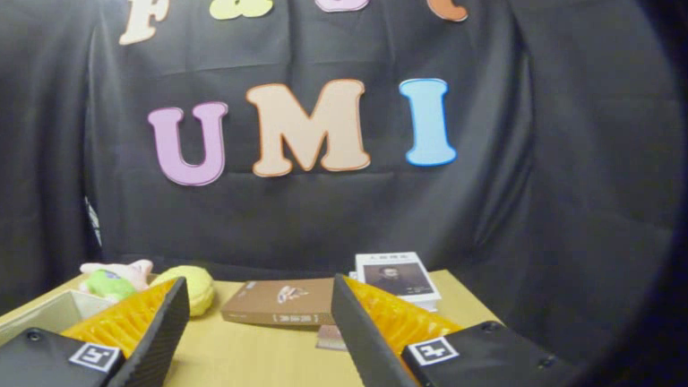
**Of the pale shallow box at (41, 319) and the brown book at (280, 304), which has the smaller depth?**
The pale shallow box is the nearer one.

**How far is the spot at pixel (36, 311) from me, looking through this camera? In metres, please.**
The camera is 0.235 metres from the spot at pixel (36, 311).

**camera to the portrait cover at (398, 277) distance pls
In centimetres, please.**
The depth is 64.4 centimetres.

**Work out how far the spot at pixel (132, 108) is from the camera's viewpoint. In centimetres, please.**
Somewhere near 85.1 centimetres.

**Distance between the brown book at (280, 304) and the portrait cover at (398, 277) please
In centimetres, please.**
Around 26.7 centimetres, point to point.

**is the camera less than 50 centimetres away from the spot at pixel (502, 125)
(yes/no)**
no

